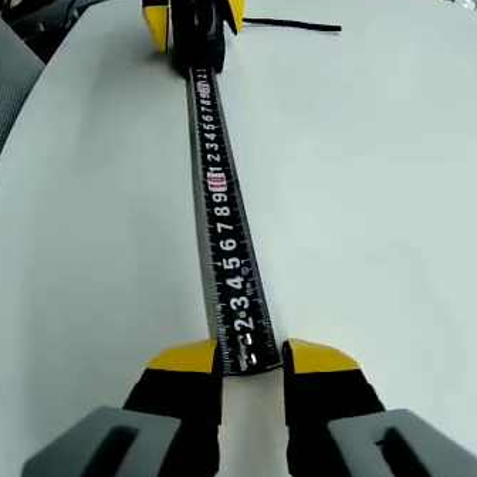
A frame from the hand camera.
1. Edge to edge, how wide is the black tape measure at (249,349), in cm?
Around 2.6 centimeters
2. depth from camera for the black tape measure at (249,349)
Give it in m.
Around 0.116 meters
